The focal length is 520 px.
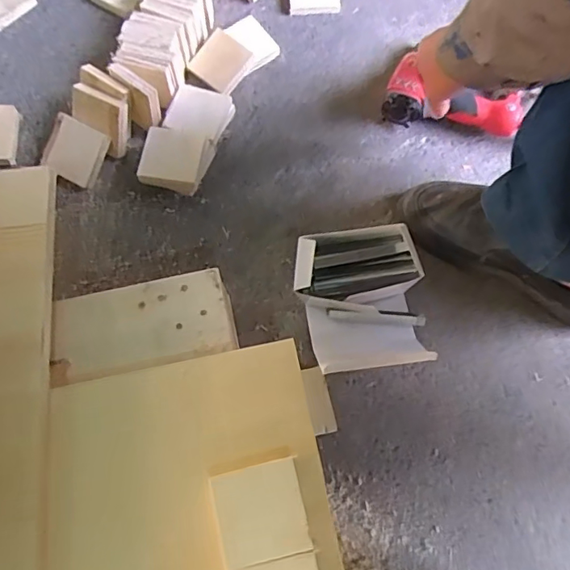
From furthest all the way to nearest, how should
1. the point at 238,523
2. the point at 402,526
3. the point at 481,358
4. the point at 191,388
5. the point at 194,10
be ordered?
the point at 194,10, the point at 481,358, the point at 402,526, the point at 191,388, the point at 238,523

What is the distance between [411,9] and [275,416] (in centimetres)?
63.0

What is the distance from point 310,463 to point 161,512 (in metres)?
0.138

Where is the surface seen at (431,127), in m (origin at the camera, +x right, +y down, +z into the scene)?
(0.196, -0.210, 0.699)

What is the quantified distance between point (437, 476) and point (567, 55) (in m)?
0.428

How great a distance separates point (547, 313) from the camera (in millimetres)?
626

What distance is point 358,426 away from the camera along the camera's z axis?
59.1cm

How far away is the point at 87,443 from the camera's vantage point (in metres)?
0.472

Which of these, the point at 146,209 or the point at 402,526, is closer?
the point at 402,526

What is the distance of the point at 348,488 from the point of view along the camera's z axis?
57.1 centimetres

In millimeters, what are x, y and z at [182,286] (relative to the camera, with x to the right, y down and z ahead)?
(-104, 1, 527)

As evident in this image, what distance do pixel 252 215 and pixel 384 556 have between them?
421mm

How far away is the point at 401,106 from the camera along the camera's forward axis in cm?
67.0

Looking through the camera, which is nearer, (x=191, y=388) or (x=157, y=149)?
(x=191, y=388)

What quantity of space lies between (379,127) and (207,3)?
0.961 ft

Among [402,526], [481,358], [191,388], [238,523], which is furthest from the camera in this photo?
[481,358]

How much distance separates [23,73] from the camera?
2.397 feet

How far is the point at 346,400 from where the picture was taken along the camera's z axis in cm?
60.0

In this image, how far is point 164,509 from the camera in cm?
46.1

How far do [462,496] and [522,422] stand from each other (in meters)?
0.110

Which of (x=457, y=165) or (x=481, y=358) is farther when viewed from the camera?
(x=457, y=165)

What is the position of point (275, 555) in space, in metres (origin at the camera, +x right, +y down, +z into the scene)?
(-0.007, 0.218, 0.421)

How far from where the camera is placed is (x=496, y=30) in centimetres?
43.4
